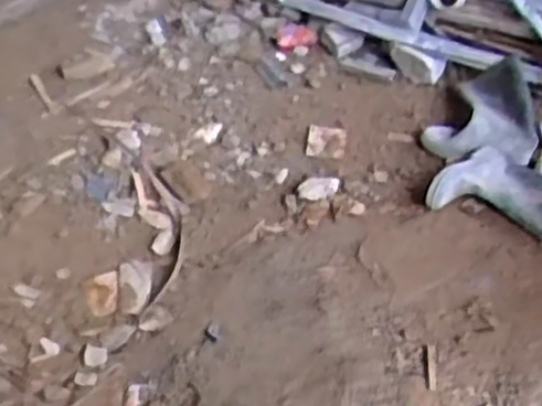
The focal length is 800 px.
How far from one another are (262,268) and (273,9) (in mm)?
969

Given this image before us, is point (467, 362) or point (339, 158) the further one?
point (339, 158)

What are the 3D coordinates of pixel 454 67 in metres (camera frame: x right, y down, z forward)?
(0.507, -0.374, 2.197)

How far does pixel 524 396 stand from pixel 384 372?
0.282 meters

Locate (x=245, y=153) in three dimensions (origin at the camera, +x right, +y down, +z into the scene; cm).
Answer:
(-6.4, -12.5, 205.6)

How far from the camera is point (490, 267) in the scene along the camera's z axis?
5.754 feet

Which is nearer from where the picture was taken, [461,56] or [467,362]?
[467,362]

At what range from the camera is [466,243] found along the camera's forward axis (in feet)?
5.982

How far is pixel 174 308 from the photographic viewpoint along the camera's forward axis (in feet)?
5.794

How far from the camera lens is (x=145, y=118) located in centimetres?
217.1

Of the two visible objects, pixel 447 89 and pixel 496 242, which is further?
pixel 447 89

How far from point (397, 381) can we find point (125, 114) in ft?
3.465

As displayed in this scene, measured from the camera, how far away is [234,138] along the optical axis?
2.102 meters

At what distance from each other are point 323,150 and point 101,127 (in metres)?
0.599

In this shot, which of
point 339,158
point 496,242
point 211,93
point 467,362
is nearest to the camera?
point 467,362

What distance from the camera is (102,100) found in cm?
227.4

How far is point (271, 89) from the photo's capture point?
2233mm

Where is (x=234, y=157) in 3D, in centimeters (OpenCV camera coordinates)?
(-9.2, -11.7, 205.6)

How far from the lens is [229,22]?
248.9 cm

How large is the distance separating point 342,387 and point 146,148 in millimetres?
841

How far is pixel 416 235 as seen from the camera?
1854 mm

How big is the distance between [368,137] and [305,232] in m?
0.355

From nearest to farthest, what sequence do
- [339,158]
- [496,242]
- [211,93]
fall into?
1. [496,242]
2. [339,158]
3. [211,93]
